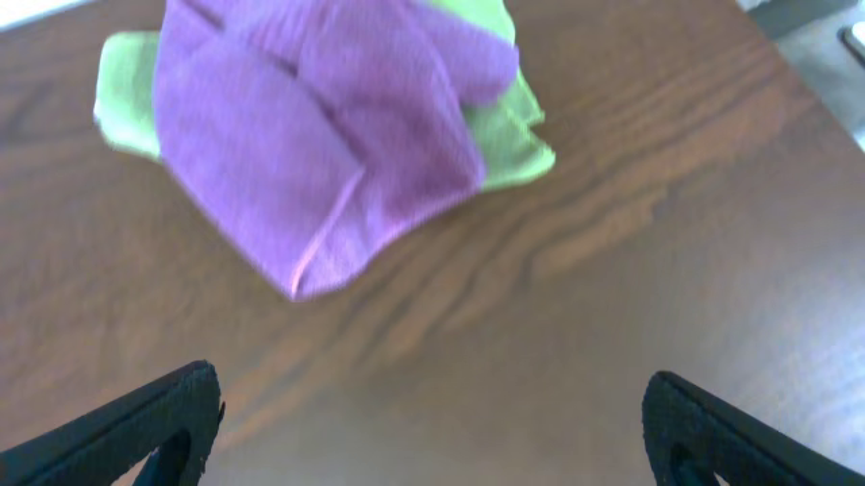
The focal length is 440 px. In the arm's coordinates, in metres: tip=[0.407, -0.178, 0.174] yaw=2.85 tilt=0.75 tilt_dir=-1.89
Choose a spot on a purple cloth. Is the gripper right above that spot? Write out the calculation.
Purple cloth: pixel (311, 88)
Spot straight below the gripper: (421, 391)
Offset right in the picture ≈ -0.068 m
Offset up in the picture ≈ 0.175 m
Picture right, in the arm's axes = (cos(yaw), sin(yaw)) = (cos(2.85), sin(2.85)) = (-0.958, 0.287)
Picture up, in the arm's axes = (-sin(yaw), cos(yaw)) = (-0.287, -0.958)
Move = offset right * picture right + offset up * picture up = -0.068 * (-0.958, 0.287) + 0.175 * (-0.287, -0.958) = (0.015, -0.187) m
Goal = tip + move = (0.407, -0.178) + (0.015, -0.187) = (0.422, -0.365) m
Length of the move = sqrt(0.015^2 + (-0.187)^2) = 0.188 m
Lined up (within 0.02 m)? 0.188 >= 0.02, so no
